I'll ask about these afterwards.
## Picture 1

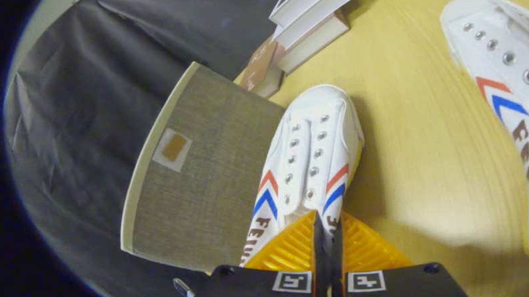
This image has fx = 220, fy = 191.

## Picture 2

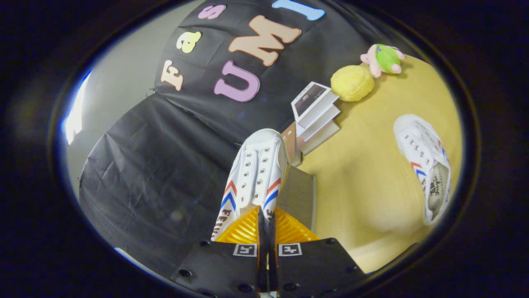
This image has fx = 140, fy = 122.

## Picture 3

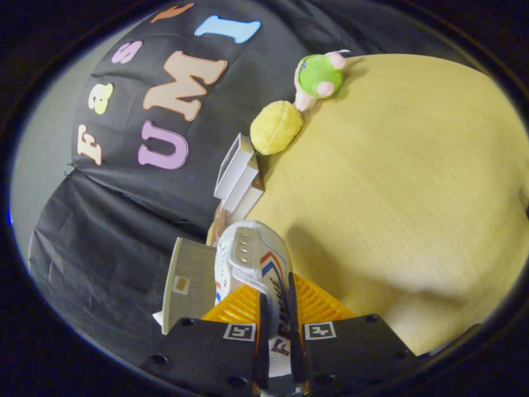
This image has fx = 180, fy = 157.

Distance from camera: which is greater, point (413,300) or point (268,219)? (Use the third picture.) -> Point (268,219) is further away.
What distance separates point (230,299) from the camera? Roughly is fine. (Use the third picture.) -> Depth: 10 cm.
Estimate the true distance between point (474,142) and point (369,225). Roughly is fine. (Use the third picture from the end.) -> Roughly 11 cm in a straight line.
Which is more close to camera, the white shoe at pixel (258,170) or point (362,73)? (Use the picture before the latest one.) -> Going with the white shoe at pixel (258,170).
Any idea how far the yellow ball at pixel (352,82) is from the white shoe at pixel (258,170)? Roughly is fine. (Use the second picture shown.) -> ~41 cm
